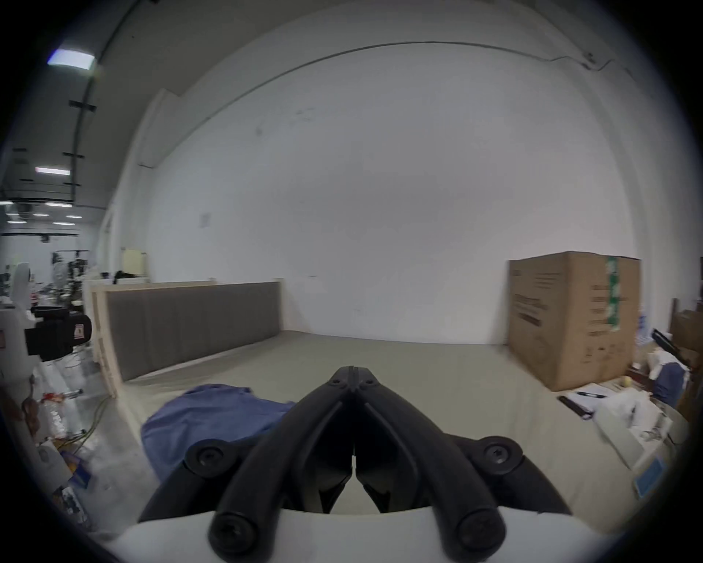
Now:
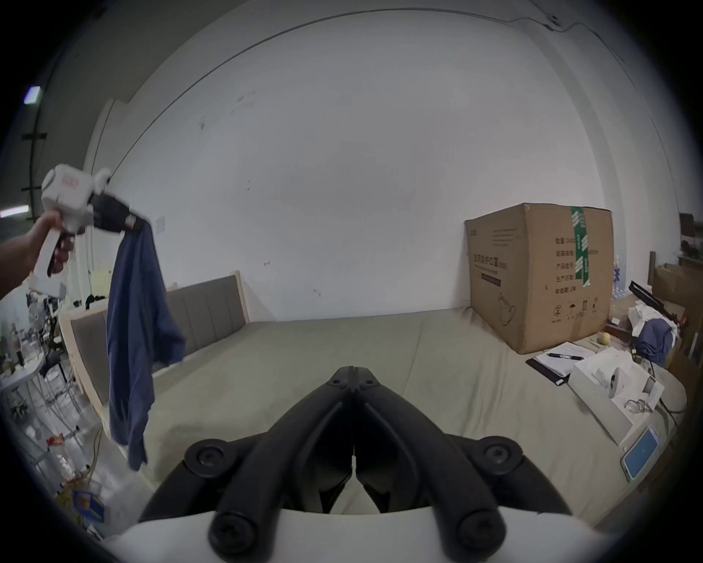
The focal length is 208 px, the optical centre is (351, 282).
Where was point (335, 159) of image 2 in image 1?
[392, 186]
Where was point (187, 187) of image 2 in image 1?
[239, 188]
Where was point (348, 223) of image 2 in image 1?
[399, 249]
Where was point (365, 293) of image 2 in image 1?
[406, 319]
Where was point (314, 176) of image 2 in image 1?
[371, 199]
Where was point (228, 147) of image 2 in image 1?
[286, 156]
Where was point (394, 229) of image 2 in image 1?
[443, 261]
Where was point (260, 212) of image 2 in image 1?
[313, 225]
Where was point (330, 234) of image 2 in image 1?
[380, 257]
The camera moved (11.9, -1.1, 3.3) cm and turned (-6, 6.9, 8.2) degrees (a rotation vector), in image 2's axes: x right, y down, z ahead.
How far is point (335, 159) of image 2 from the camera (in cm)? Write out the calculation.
Same point in image 1: (392, 186)
Lens distortion: too large to triangulate
Depth ≈ 112.1 cm
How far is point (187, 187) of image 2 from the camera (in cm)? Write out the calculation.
Same point in image 1: (239, 188)
Lens distortion: too large to triangulate
Depth ≈ 135.7 cm
